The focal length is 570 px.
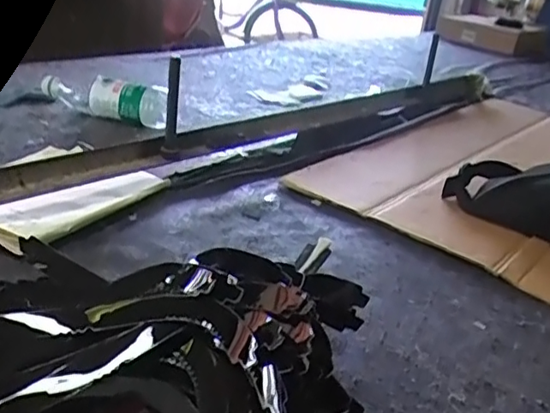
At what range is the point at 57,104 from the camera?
1.001 m

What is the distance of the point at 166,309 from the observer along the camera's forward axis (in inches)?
14.37

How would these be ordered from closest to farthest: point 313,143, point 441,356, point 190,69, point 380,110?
point 441,356
point 313,143
point 380,110
point 190,69

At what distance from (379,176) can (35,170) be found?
0.520 metres

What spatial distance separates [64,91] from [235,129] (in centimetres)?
37.7

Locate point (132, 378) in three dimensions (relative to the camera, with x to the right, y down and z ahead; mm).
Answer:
(-87, 104, 348)

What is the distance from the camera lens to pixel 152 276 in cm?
38.3

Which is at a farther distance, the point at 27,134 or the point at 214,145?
the point at 27,134

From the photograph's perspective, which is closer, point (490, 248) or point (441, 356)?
point (441, 356)

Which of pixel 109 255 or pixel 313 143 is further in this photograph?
pixel 313 143

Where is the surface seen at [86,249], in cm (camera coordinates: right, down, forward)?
(-19.2, 4.4, 58.3)

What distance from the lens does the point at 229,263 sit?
37.0cm

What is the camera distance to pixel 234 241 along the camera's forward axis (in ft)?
2.027

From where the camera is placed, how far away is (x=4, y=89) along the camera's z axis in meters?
1.041

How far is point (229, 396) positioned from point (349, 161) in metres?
0.613

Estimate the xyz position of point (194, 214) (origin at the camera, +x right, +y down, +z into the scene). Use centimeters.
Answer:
(-9.6, 1.0, 67.8)

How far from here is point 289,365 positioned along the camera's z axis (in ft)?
1.070

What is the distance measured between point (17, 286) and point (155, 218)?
29.3 cm

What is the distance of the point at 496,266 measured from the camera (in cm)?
60.3

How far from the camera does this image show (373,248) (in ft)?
2.057

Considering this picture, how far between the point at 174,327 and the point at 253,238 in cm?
26.5

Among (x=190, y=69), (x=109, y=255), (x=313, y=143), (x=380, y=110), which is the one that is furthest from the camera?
(x=190, y=69)

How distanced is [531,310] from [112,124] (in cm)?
70.0
